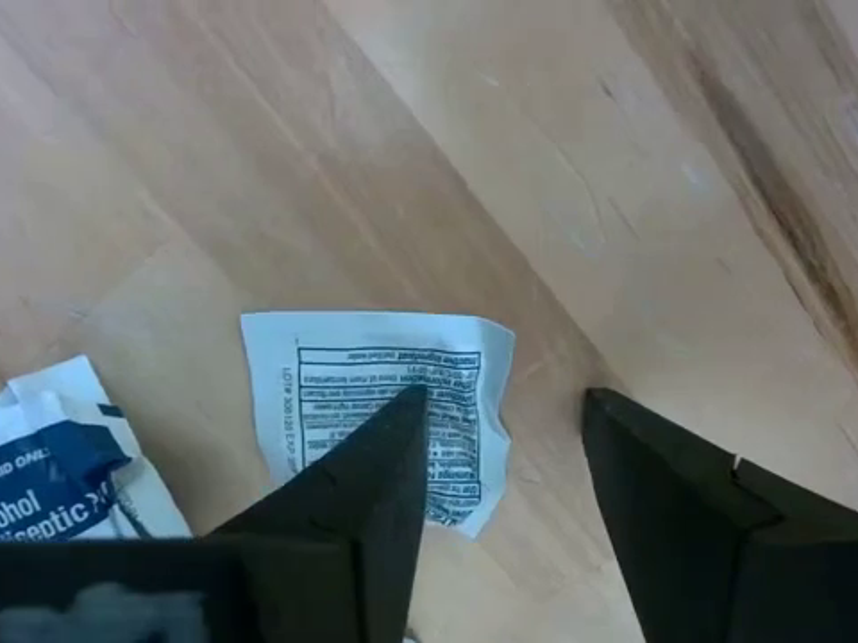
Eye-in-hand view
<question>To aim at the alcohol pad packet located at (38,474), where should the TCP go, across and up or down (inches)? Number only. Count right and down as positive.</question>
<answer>[-3.1, 0.0]</answer>
